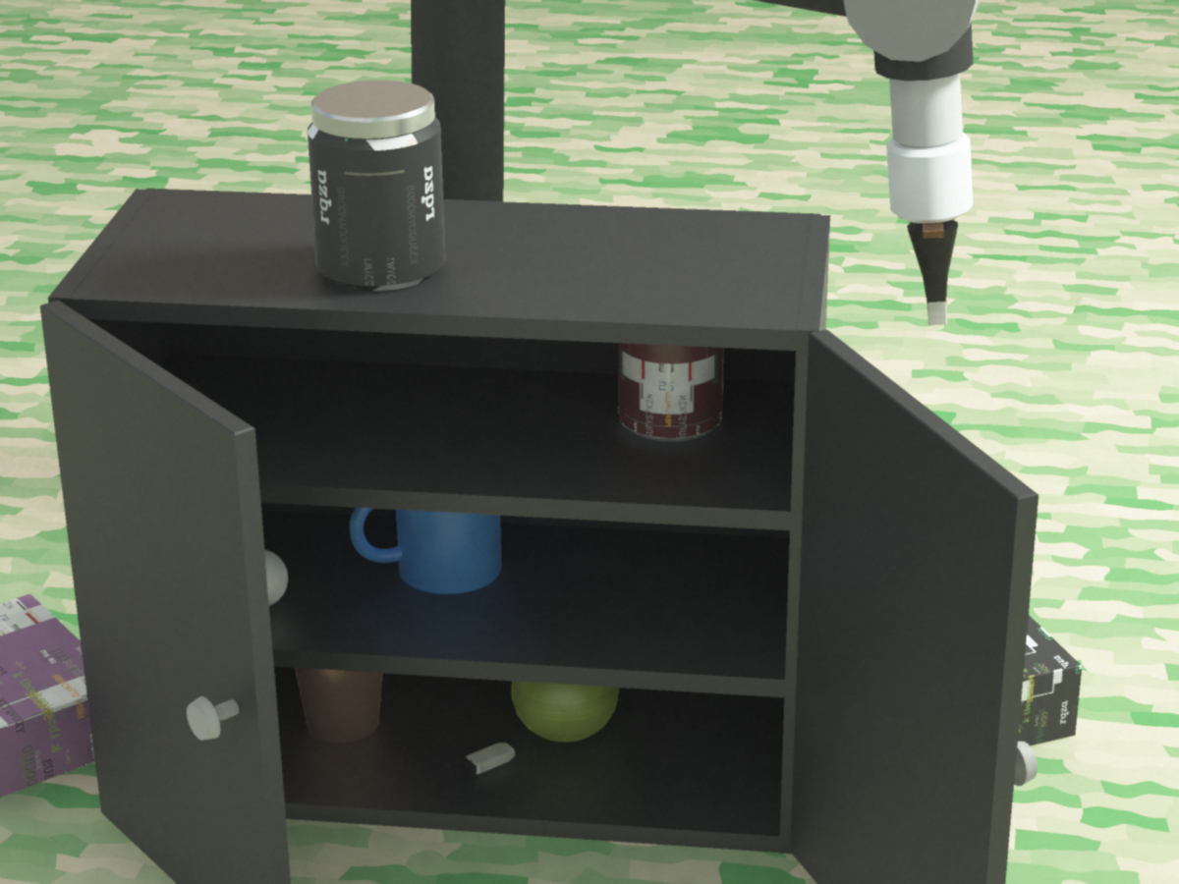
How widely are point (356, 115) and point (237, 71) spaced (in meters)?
1.830

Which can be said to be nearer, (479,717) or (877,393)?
(877,393)

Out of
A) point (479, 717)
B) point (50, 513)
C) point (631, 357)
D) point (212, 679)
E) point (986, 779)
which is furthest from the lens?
point (50, 513)

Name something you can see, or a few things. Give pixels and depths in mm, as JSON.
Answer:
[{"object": "plug", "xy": [487, 758], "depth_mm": 1802}]

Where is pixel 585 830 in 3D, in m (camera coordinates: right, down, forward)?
(-0.003, 0.281, 1.748)

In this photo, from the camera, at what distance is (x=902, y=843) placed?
156.1 centimetres

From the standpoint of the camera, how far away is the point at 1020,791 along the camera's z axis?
1801mm

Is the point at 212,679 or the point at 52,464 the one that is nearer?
the point at 212,679

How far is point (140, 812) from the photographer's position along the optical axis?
171.8 cm

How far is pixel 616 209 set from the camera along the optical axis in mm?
1740

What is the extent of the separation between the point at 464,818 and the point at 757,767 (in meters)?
0.225

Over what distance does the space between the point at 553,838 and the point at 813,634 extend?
26.9cm

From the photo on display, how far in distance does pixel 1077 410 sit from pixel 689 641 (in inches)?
31.21

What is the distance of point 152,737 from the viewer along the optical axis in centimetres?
166.0

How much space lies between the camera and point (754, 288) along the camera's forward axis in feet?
5.284

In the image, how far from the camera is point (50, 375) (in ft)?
5.303

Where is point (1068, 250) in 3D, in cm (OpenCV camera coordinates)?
(54.2, -21.6, 273.5)

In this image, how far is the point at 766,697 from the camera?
1891mm
